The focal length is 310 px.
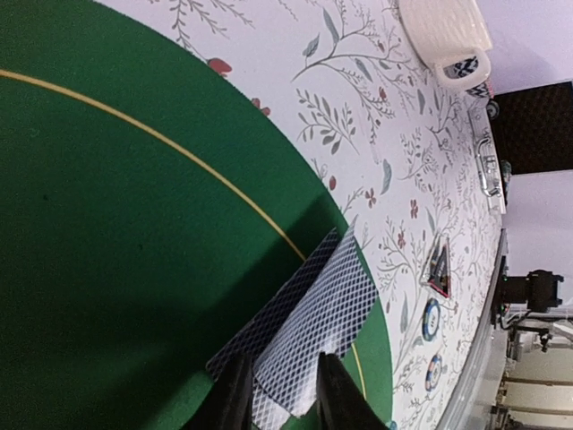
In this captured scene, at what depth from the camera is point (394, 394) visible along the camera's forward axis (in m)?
0.196

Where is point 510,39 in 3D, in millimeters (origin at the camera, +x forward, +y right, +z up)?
(493, 524, 397)

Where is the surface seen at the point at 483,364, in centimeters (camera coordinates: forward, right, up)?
(44.3, 37.6, -28.8)

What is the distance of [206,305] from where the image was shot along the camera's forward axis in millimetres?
102

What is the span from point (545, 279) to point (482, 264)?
218 millimetres

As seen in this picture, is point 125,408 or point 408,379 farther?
point 408,379

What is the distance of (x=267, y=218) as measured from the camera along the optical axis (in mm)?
124

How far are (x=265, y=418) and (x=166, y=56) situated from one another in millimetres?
149

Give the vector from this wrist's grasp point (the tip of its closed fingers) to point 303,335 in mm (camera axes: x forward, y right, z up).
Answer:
(23, 7, 1)

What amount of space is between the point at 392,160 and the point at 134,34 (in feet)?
0.595

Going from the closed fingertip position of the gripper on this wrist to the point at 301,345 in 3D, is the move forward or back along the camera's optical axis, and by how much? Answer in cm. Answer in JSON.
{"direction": "forward", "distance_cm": 2.2}

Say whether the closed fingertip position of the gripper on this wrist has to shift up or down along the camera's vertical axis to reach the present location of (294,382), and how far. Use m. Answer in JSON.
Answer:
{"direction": "down", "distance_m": 0.018}

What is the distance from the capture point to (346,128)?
17.3cm

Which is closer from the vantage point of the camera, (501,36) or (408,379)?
(408,379)

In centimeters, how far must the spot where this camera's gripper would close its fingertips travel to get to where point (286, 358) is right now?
1.8

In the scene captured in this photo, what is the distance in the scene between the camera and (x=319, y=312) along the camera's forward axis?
12.4cm

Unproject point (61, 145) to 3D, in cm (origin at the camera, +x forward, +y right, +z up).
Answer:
(7.2, -6.6, 1.9)

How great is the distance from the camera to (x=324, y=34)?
169 mm

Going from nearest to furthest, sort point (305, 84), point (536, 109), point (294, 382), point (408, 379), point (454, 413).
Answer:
point (294, 382)
point (305, 84)
point (408, 379)
point (454, 413)
point (536, 109)

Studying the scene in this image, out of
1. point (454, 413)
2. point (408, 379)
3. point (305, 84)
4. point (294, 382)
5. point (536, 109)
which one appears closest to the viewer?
point (294, 382)

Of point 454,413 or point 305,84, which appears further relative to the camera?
point 454,413

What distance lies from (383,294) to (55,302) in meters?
0.180

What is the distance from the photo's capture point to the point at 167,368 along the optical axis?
3.50 inches

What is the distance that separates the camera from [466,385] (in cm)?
36.0

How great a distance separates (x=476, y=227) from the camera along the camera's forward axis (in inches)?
15.70

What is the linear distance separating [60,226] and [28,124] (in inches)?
1.27

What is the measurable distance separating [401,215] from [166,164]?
0.564 ft
